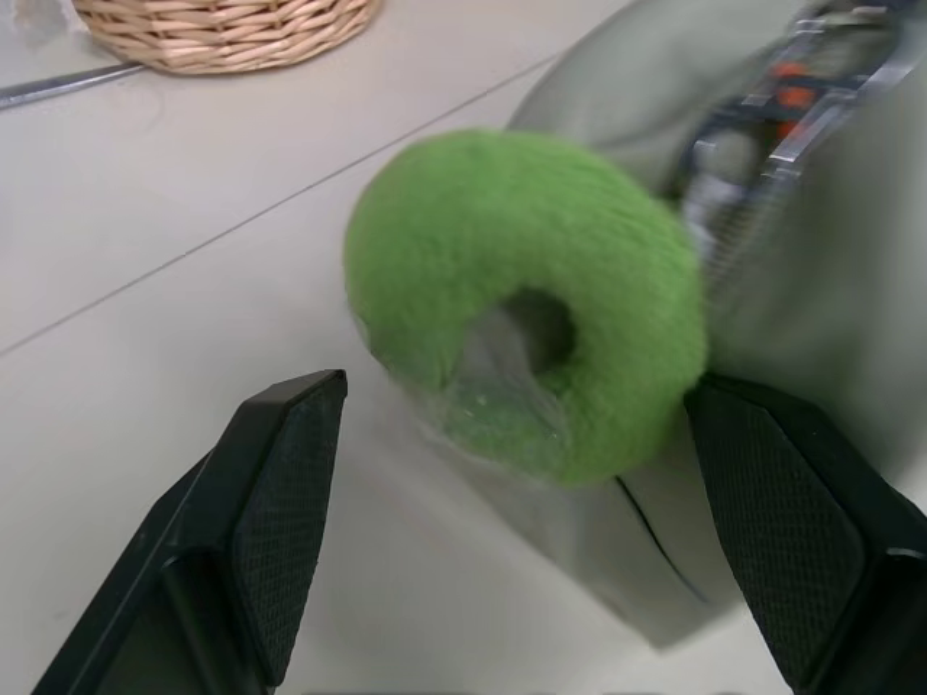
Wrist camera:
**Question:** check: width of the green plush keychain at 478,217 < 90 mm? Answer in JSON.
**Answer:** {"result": true}

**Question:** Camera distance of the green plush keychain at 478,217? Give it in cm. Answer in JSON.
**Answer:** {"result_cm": 7.8}

